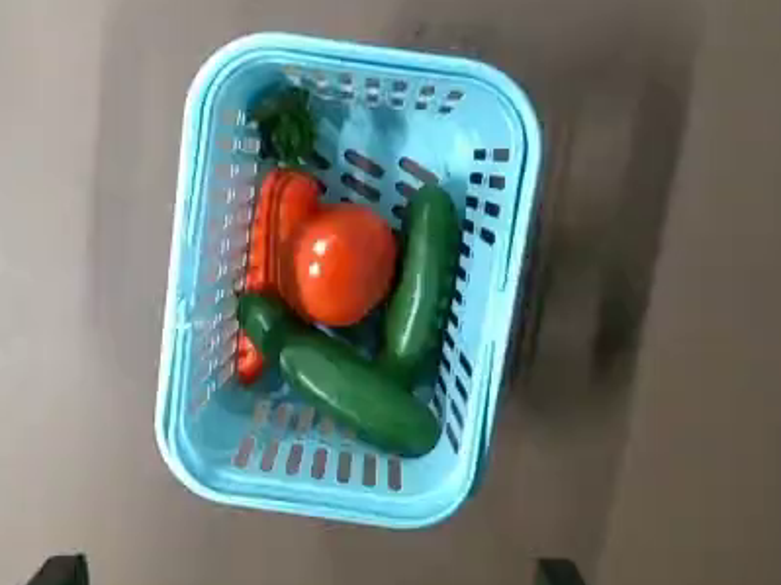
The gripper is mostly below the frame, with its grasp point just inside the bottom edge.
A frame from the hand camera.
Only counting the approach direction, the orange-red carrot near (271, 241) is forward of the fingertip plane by 39.5 centimeters.
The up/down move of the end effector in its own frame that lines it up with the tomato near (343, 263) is 3.8 centimeters up.
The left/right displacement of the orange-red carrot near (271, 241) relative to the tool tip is 5.6 centimeters to the left.
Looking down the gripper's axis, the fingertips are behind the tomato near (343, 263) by 36.0 centimeters.
